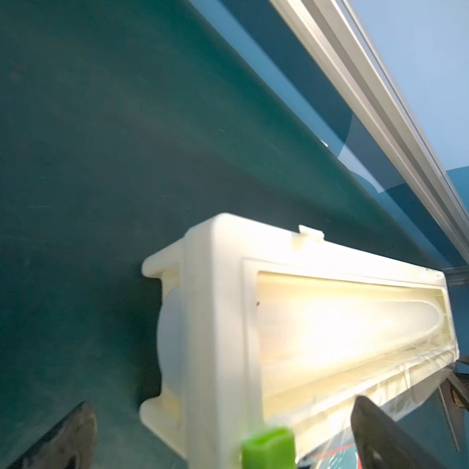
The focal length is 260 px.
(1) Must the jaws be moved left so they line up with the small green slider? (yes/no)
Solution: No.
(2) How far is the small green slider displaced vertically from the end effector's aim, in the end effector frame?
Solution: 0.008 m down.
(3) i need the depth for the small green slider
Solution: Roughly 0.088 m.
